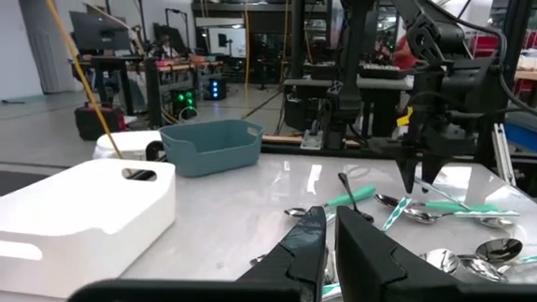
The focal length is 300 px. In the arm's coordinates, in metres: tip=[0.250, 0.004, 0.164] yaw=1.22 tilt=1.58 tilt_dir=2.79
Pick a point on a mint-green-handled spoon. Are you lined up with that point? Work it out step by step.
Mint-green-handled spoon: at (364, 193)
Going straight down, the gripper lands: below the image
Error right in the image ≈ 0.103 m
Error up in the image ≈ 0.393 m
Image right, in the arm's axes = (cos(yaw), sin(yaw)) = (cos(1.22), sin(1.22)) = (0.344, 0.939)
Image up, in the arm's axes = (-sin(yaw), cos(yaw)) = (-0.939, 0.344)
Move = error right · image right + error up · image up = 0.103 · (0.344, 0.939) + 0.393 · (-0.939, 0.344) = (-0.334, 0.232) m
Goal = tip + move = (0.250, 0.004) + (-0.334, 0.232) = (-0.084, 0.236) m
Distance to move = √((-0.334)² + 0.232²) = 0.407 m
Lined up (within 0.02 m)? 0.407 ≥ 0.02, so no
